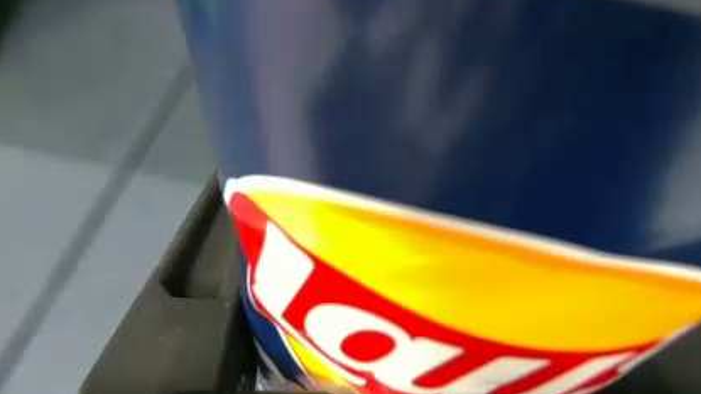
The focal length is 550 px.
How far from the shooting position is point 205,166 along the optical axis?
309 mm

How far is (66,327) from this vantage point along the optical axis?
0.25 metres

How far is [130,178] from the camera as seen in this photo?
0.30 m

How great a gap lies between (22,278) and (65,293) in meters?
0.02

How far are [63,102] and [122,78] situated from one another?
38 millimetres

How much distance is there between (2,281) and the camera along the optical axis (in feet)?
0.86

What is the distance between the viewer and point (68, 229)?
0.28 m

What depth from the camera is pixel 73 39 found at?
0.37m

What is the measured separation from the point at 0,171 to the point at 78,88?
0.232ft

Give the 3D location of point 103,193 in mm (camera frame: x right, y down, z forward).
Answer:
(-132, -2, 296)

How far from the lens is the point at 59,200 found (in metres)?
0.29

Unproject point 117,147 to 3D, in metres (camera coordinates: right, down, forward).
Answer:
(-0.134, -0.029, 0.314)

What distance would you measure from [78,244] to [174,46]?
0.16m

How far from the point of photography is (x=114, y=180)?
0.989ft

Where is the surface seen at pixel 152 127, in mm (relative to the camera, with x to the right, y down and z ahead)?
(-118, -42, 325)

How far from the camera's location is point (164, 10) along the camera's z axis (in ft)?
1.28
